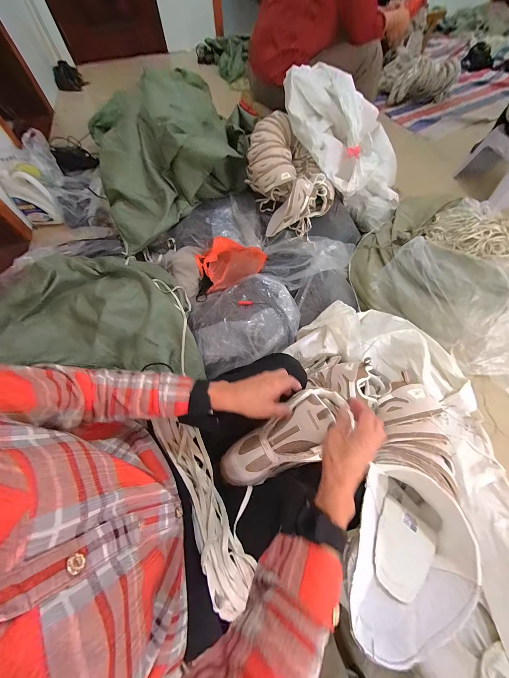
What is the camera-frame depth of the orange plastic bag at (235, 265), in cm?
91.7
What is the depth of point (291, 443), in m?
0.391
